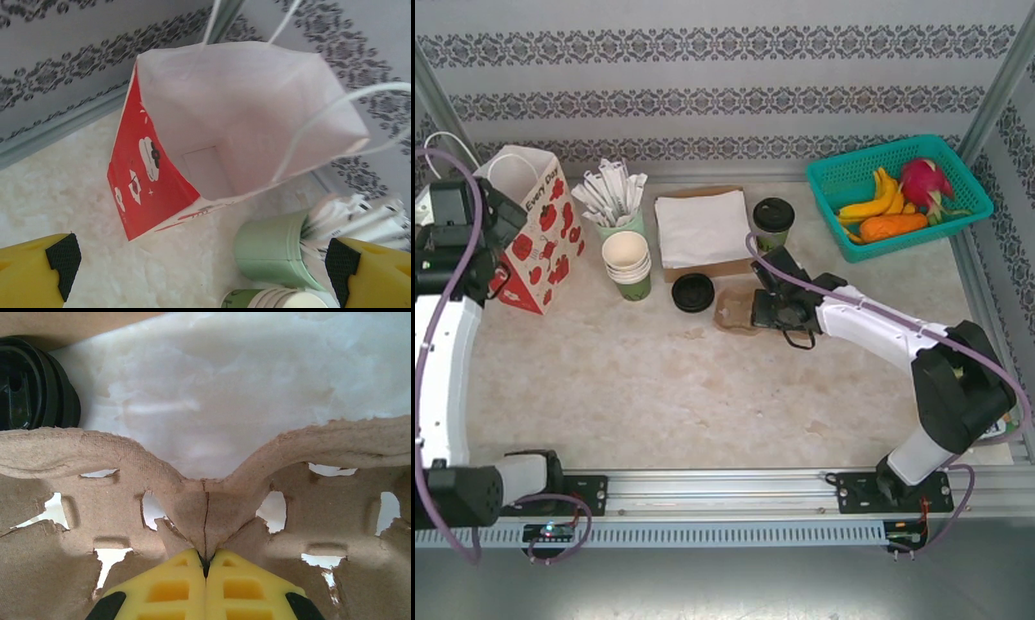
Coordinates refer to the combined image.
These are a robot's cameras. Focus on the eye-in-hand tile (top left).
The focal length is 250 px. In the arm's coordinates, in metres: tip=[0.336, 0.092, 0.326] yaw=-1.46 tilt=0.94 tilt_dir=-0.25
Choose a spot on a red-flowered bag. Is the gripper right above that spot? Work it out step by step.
Red-flowered bag: pixel (151, 170)
Where the gripper would land: (105, 259)
Error right in the picture ≈ 0.006 m
Error up in the picture ≈ 0.069 m
Picture right, in the arm's axes = (cos(yaw), sin(yaw)) = (cos(-1.46), sin(-1.46)) = (0.111, -0.994)
Picture up, in the arm's axes = (-sin(yaw), cos(yaw)) = (0.994, 0.111)
Move = error right × picture right + error up × picture up = 0.006 × (0.111, -0.994) + 0.069 × (0.994, 0.111) = (0.069, 0.002) m
Target = tip + move = (0.336, 0.092) + (0.069, 0.002) = (0.405, 0.094) m
Distance to move = √(0.069² + 0.002²) = 0.069 m
Lined up (within 0.02 m)? 0.069 ≥ 0.02, so no
